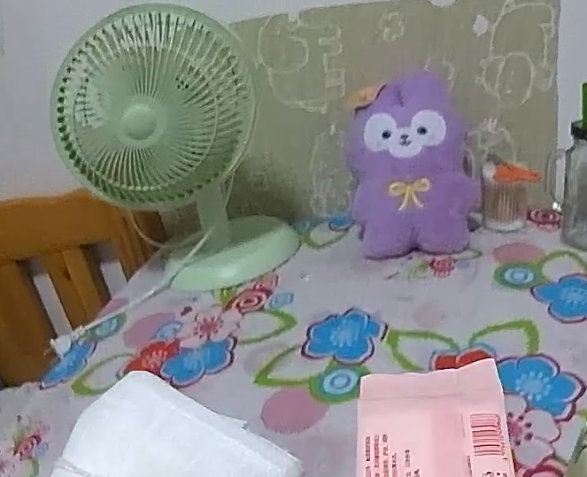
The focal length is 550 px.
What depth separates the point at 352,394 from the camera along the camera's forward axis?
1.322ft

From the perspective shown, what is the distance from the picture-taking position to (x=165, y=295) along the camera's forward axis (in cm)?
63.8

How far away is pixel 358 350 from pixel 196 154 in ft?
0.818

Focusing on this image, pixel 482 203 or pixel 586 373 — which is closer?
pixel 586 373

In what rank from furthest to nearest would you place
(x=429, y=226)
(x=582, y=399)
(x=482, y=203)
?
(x=482, y=203), (x=429, y=226), (x=582, y=399)

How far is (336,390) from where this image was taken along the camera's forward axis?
16.15 inches

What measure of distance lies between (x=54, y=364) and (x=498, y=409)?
1.783 ft

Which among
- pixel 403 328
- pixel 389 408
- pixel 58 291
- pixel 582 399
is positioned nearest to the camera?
pixel 389 408

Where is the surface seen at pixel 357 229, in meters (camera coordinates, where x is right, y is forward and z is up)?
(0.080, 0.697, 0.011)

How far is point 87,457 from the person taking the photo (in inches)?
5.02

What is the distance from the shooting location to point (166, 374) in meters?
0.485

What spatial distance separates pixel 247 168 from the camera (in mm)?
762

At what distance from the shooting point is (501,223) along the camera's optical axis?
24.45 inches

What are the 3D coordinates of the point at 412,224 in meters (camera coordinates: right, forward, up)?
(0.126, 0.581, 0.016)

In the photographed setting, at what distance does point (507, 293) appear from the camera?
0.492m

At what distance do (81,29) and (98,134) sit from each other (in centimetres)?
31.8

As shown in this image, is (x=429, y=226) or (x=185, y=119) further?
(x=429, y=226)

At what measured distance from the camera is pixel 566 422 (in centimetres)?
32.2

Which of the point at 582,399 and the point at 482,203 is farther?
the point at 482,203

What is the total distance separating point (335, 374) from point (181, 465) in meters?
0.316

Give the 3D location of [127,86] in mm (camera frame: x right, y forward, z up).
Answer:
(-166, 503, 153)

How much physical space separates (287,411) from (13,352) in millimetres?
806

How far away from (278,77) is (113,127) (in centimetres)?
26.0
